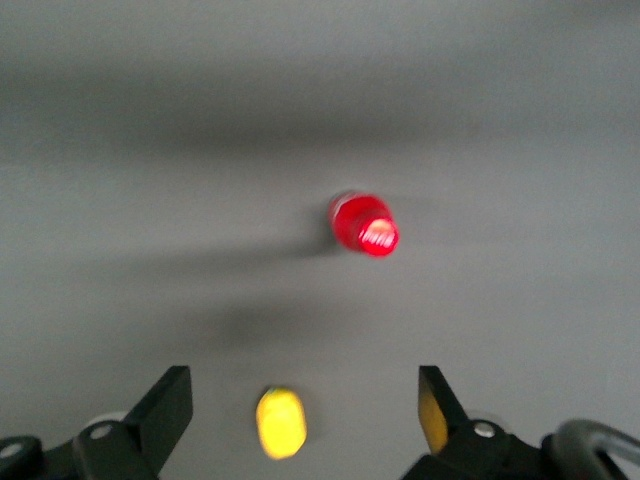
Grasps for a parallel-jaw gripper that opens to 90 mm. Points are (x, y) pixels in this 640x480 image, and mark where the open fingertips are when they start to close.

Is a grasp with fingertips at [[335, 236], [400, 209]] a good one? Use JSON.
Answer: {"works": true}

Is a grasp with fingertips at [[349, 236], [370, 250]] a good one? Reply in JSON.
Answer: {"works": false, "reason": "too_narrow"}

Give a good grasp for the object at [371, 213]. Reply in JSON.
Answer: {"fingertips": [[345, 258], [389, 193]]}

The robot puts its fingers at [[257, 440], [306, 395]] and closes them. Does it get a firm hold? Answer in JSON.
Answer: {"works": true}

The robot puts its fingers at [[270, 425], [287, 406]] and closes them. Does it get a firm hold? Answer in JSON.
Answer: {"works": false, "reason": "too_narrow"}

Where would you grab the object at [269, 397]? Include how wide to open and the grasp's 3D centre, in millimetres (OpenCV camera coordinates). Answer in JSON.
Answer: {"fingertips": [[252, 425], [311, 410]], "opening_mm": 73, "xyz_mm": [-51, 213, 461]}

